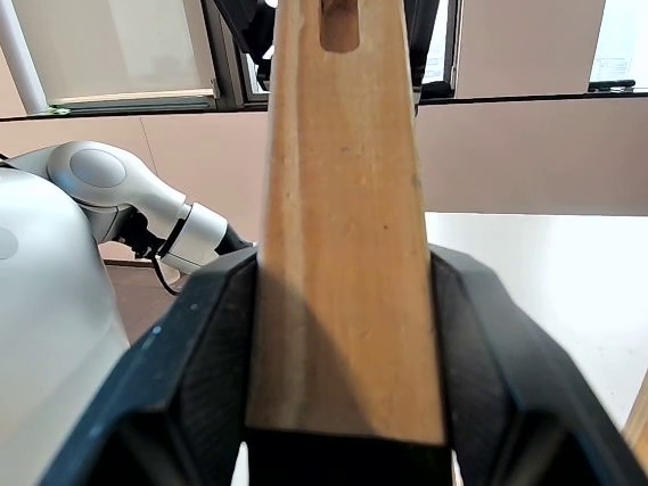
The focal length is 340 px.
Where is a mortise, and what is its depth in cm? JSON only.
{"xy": [337, 35], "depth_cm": 10.6}
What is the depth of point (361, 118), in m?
0.095
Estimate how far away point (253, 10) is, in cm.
14.4
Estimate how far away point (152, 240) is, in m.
0.369
